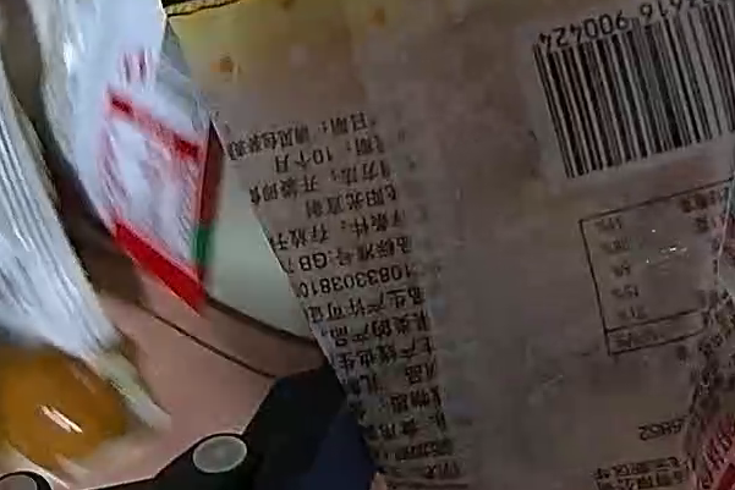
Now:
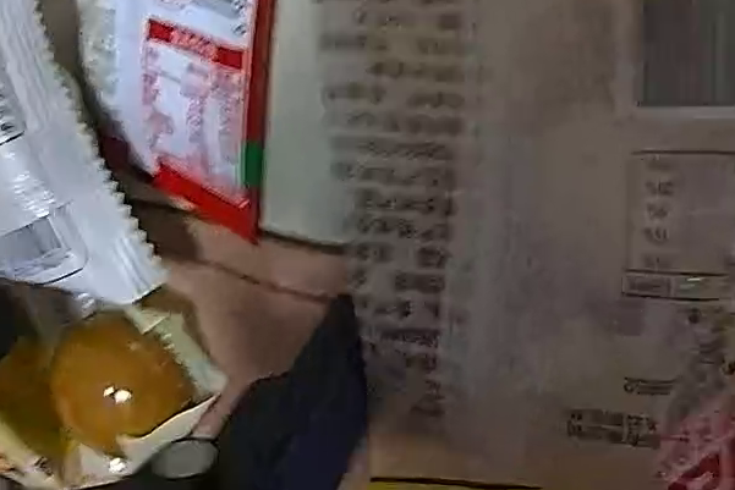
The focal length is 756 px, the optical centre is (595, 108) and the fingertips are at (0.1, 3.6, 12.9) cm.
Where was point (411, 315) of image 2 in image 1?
[417, 432]
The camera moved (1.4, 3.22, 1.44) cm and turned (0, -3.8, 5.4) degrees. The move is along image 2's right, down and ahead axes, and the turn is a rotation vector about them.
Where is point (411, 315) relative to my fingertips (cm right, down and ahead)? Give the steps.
In image 1: (417, 432)
Lens distortion: too large to triangulate
Depth: about 11.1 cm
Right of the camera: about -2.8 cm
Down from the camera: about 3.2 cm
From the fingertips = (right, down, depth) - fingertips = (-2.8, 3.2, 11.1) - (0.1, 3.6, 12.9) = (-2.9, -0.4, -1.8) cm
Would the fingertips close on that exact spot? maybe
